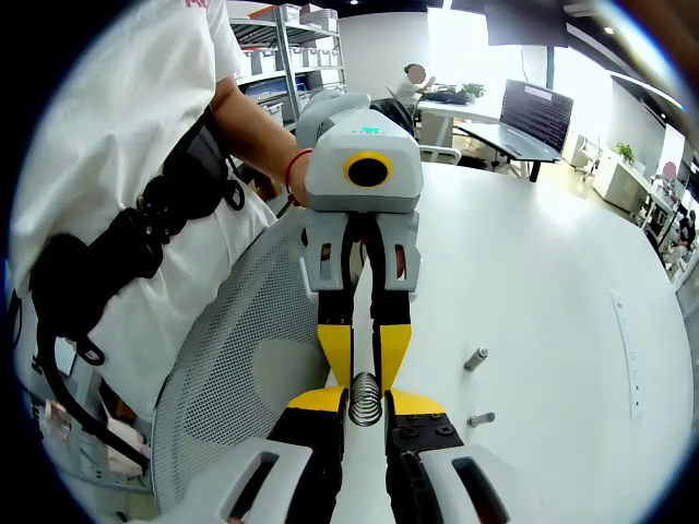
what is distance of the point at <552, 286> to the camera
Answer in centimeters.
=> 32.5 centimeters
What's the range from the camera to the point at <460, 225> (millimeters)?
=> 444 millimeters
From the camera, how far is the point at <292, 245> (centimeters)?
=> 30.7 centimeters
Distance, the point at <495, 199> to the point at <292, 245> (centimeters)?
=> 51.0 centimeters
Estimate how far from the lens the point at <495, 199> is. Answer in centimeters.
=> 50.1 centimeters
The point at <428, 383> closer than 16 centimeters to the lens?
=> no
